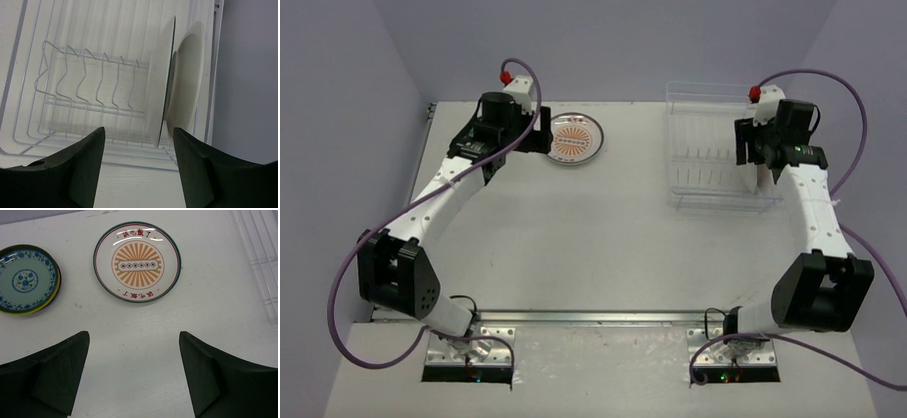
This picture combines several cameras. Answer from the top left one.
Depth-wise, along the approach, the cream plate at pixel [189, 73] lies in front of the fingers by 6.0 cm.
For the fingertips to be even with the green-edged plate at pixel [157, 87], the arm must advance 5.4 cm.
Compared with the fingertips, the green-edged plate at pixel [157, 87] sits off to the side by 2.0 cm right.
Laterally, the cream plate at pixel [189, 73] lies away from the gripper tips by 5.2 cm right.
